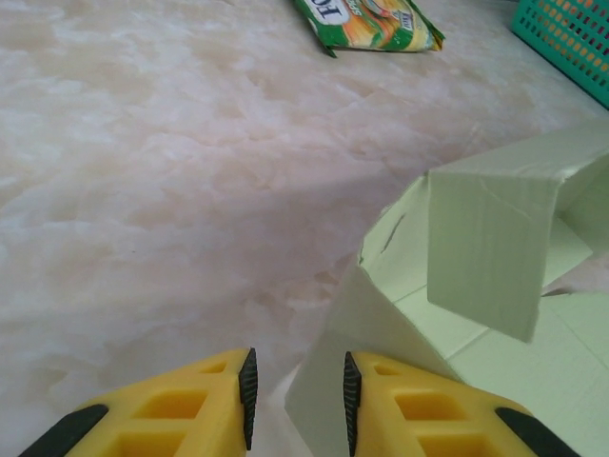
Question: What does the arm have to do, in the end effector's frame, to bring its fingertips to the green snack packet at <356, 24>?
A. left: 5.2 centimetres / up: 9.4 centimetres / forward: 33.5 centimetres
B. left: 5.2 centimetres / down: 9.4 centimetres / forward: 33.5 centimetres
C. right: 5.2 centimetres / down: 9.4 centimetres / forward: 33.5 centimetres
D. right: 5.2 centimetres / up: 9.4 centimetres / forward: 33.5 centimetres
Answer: D. right: 5.2 centimetres / up: 9.4 centimetres / forward: 33.5 centimetres

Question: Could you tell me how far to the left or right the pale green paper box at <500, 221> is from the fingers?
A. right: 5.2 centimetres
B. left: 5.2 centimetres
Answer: A. right: 5.2 centimetres

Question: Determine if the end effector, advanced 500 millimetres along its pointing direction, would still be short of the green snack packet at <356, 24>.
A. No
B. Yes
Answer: A. No

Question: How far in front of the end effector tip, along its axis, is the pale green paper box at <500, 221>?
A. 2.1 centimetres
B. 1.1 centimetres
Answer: A. 2.1 centimetres

